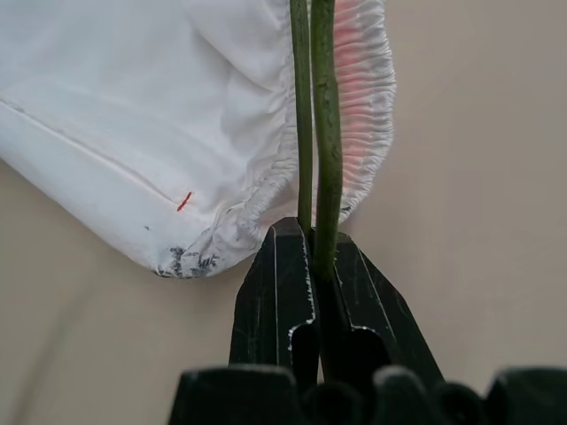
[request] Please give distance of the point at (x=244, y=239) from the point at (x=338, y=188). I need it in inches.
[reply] They're about 2.2 inches apart.
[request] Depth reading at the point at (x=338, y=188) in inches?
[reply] Its depth is about 2.6 inches.
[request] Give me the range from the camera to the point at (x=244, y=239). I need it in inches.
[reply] The depth is 4.5 inches.
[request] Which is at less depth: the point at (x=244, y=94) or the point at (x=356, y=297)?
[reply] The point at (x=356, y=297) is closest.
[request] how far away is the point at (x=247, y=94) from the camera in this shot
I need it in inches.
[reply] 5.0 inches or so.
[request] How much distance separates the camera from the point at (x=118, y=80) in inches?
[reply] 6.0 inches or so.
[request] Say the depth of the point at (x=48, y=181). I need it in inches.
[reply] 5.4 inches from the camera.
